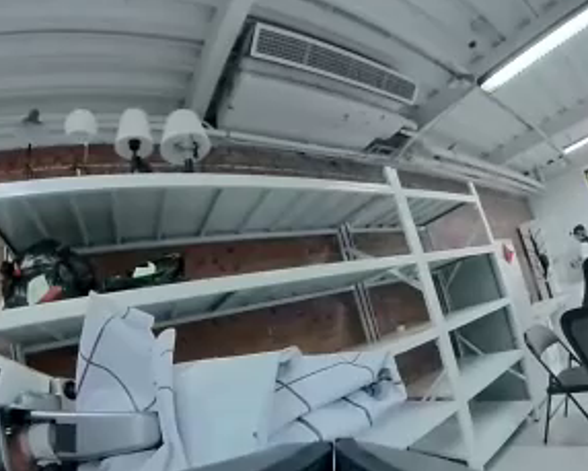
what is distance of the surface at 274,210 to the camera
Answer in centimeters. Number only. 165.3
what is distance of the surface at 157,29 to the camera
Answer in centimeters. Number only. 156.7
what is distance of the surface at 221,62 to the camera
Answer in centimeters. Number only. 162.7
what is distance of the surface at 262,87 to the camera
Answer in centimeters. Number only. 172.9
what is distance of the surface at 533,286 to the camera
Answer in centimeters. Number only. 347.2
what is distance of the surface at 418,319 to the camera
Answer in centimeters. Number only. 229.0
